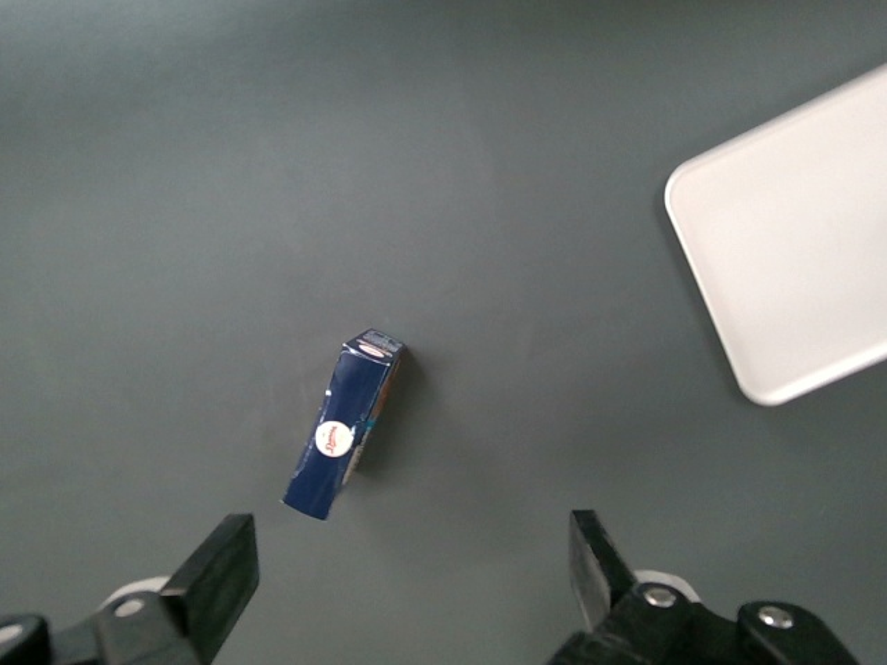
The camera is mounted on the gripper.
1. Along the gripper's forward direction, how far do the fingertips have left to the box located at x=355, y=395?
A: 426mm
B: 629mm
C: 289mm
C
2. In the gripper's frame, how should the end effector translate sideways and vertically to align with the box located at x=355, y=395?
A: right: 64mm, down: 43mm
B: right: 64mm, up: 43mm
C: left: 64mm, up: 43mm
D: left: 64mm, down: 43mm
D
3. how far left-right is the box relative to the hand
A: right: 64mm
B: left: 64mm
B
